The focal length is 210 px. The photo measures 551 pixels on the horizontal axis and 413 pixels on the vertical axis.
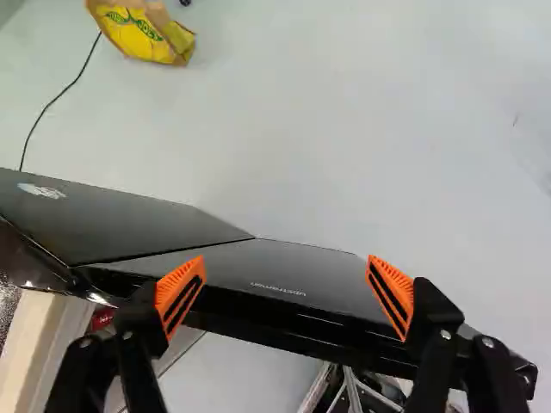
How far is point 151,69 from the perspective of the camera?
1185 mm

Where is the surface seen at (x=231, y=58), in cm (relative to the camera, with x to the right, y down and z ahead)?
(-28.9, -85.7, 111.6)

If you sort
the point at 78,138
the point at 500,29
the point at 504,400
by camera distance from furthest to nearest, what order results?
the point at 78,138
the point at 500,29
the point at 504,400

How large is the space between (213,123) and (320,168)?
0.628 metres

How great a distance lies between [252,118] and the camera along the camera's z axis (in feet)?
3.518

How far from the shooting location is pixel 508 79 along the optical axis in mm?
913

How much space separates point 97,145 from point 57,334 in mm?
1372

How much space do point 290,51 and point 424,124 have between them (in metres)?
0.769

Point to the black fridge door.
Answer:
[284,280]

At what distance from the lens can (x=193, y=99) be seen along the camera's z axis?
44.56 inches

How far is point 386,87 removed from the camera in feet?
3.234

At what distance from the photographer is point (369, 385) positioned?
722 millimetres

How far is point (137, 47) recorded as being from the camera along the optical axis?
110.4 centimetres

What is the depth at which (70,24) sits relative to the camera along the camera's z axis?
1319mm

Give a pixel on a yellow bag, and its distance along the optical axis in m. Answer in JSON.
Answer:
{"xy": [146, 32], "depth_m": 1.002}

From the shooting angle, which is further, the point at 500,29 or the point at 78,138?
the point at 78,138

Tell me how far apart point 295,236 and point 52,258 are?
2.723 feet

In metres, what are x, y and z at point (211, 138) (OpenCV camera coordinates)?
(-0.388, -0.409, 1.100)

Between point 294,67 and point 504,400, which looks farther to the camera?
point 294,67
